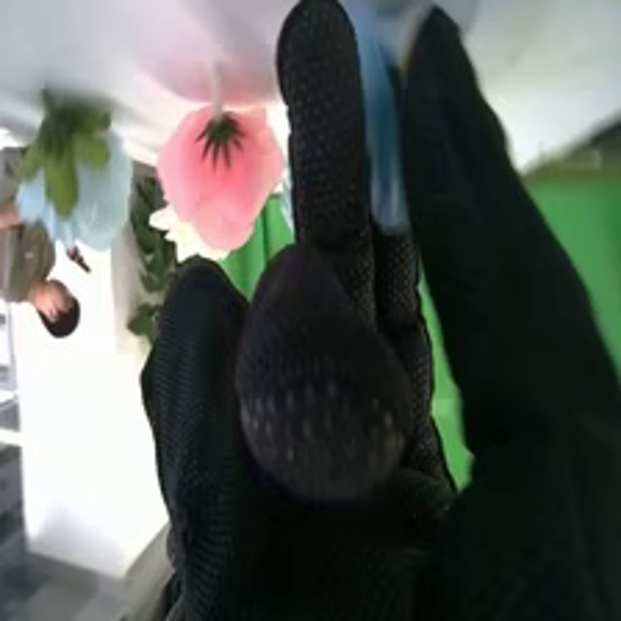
Operator: How much is the distance from the point at column 48, row 539 to the point at column 126, row 414? Report lengths in meters. Format: JSON
Robot: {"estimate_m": 1.01}
Operator: How far back from the lens is the point at column 29, row 189? Report lengths in meters. Format: JSON
Robot: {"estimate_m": 0.14}
Operator: What is the direct line distance between the point at column 29, row 189 and the point at column 126, row 558? Report lengths in meters. Format: JSON
Robot: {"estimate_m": 3.24}
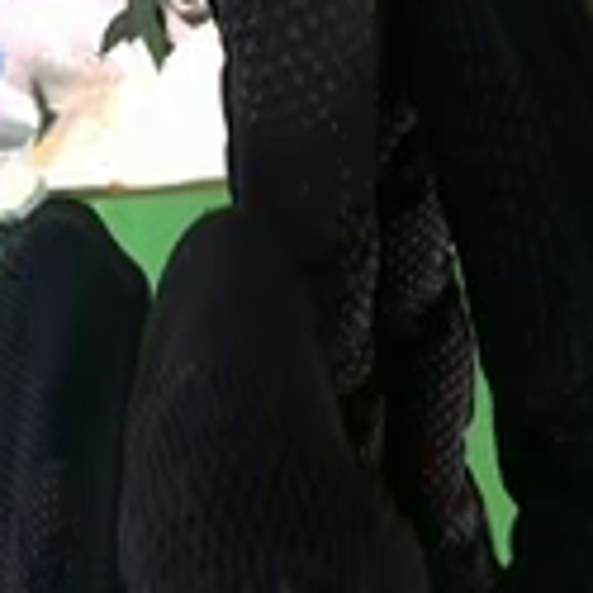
Operator: How much is the distance from the point at column 528, row 68 to the point at column 287, row 106? Report lengths in meters. Format: JSON
Robot: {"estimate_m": 0.03}
Operator: How far back from the lens is the point at column 543, row 49? Report lengths in meters. Format: JSON
Robot: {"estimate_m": 0.07}
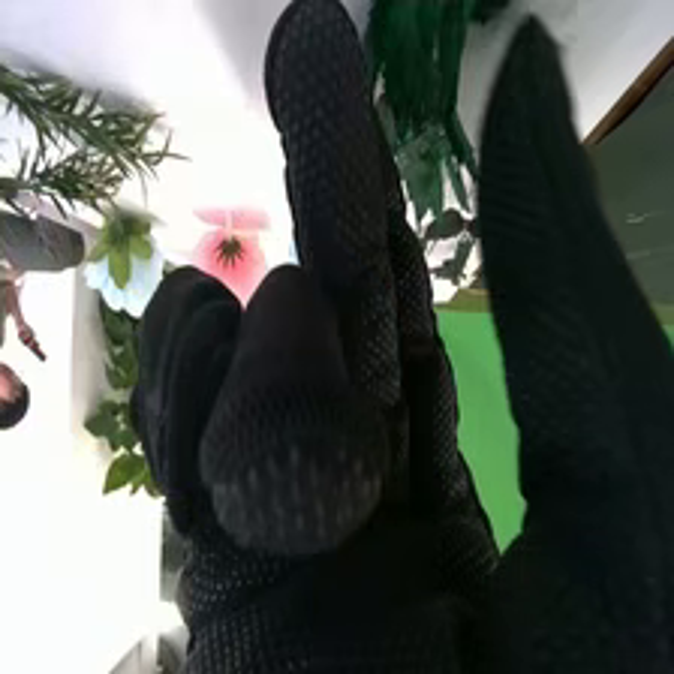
Operator: How much is the distance from the point at column 58, row 561 to the point at column 4, row 452? Report lengths in meters. Format: JSON
Robot: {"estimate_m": 0.59}
Operator: How far back from the lens is the point at column 4, row 452? Report lengths in meters. Format: JSON
Robot: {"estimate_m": 2.43}
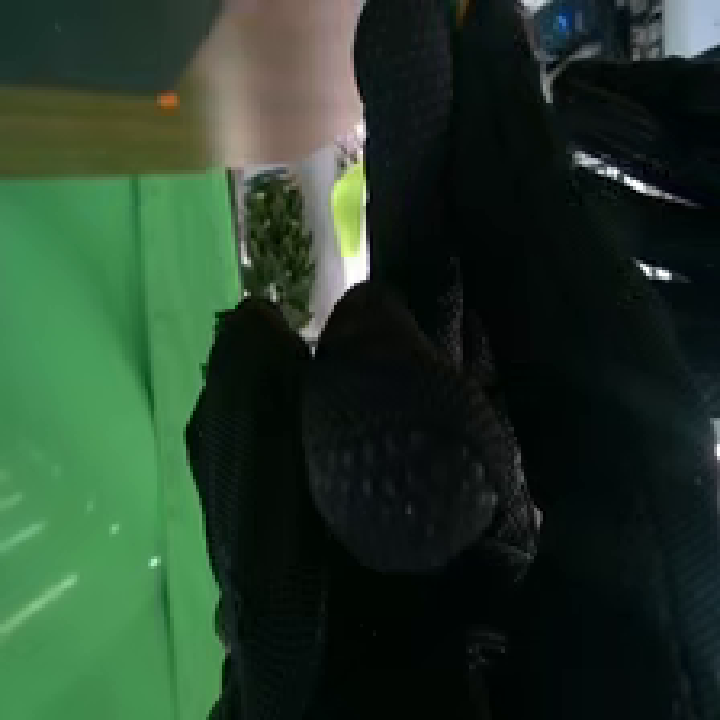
Operator: How much is the distance from the point at column 165, row 496 to the leafy plant near column 278, row 242? Report lengths in meters. Format: JSON
Robot: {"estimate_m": 1.94}
Operator: How far back from the lens is the leafy plant near column 278, row 242? Report lengths in meters. Format: JSON
Robot: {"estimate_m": 2.96}
